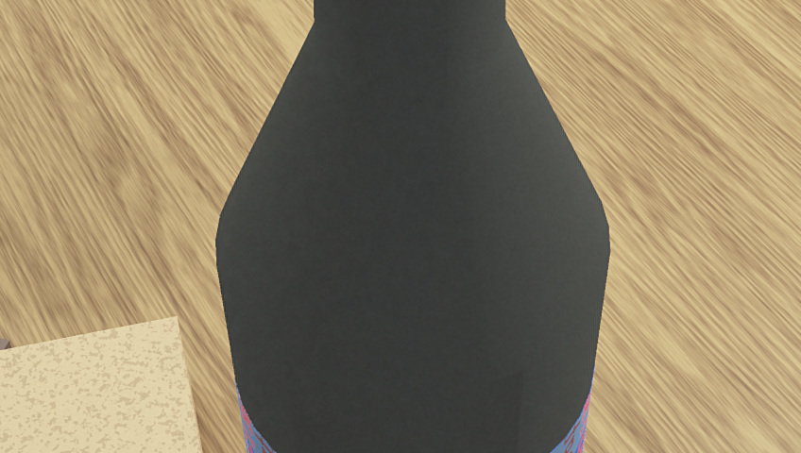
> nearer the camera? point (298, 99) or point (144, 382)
point (298, 99)
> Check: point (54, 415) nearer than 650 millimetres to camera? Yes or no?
yes
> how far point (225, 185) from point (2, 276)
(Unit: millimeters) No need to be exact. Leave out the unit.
89
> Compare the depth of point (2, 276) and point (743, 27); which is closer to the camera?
point (2, 276)
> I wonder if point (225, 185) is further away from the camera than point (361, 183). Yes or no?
yes
